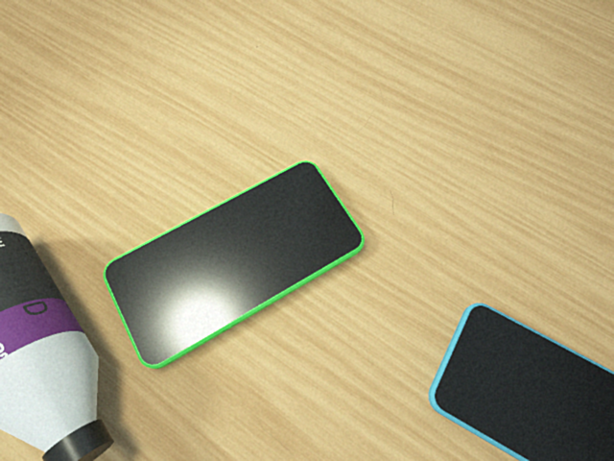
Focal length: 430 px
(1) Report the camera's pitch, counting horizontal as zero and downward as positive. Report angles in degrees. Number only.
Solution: 70
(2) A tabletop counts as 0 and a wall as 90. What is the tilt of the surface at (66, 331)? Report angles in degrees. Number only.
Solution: 68
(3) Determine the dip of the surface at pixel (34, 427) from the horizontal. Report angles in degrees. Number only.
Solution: 33
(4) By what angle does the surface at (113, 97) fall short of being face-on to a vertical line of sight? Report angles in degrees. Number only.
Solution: 0
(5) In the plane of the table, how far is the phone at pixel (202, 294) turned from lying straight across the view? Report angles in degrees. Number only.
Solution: 31
